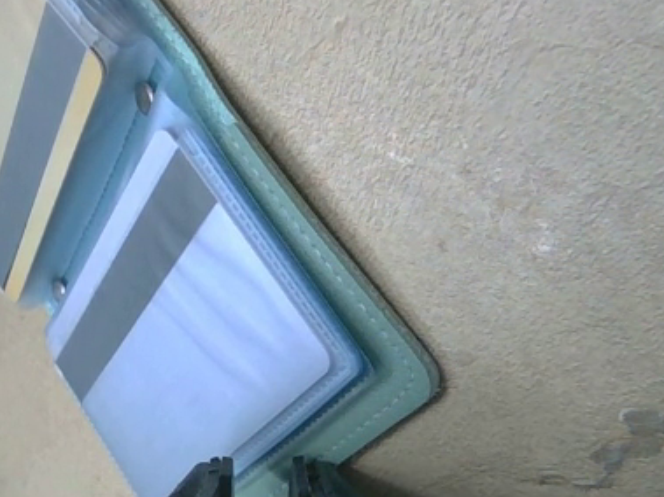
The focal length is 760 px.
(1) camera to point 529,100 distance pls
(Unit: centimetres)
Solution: 10.4 cm.
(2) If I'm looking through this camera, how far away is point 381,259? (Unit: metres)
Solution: 0.127 m.
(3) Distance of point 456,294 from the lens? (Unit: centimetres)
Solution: 11.9 cm.
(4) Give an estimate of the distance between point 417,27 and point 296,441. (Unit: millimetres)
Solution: 79 mm.
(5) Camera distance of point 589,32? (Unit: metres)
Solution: 0.097 m.
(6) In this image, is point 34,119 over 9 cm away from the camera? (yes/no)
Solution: Yes.
